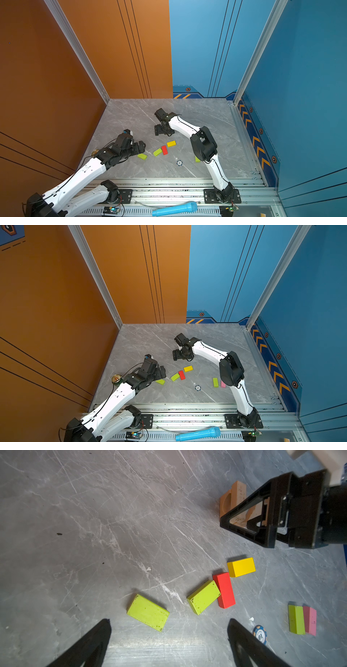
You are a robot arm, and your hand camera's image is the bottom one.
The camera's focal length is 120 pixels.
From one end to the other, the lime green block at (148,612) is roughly 60 millimeters.
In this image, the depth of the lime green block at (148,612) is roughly 186 millimeters.
